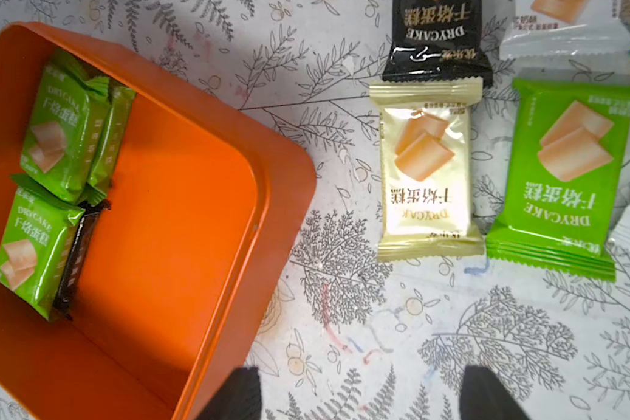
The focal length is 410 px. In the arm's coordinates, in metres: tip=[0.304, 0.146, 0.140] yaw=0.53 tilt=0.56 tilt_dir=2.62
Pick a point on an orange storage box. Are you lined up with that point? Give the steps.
Orange storage box: pixel (161, 234)
Where the gripper would land: (432, 264)
Error right in the image ≈ -0.174 m
Error up in the image ≈ 0.005 m
Image right, in the arm's axes = (cos(yaw), sin(yaw)) = (cos(0.53), sin(0.53)) = (0.863, 0.506)
Image up, in the arm's axes = (-sin(yaw), cos(yaw)) = (-0.506, 0.863)
Move = error right · image right + error up · image up = -0.174 · (0.863, 0.506) + 0.005 · (-0.506, 0.863) = (-0.153, -0.084) m
Goal = tip + move = (0.304, 0.146) + (-0.153, -0.084) = (0.151, 0.062) m
Length of the move = √((-0.153)² + (-0.084)²) = 0.175 m
Lined up (within 0.02 m)? 0.175 ≥ 0.02, so no
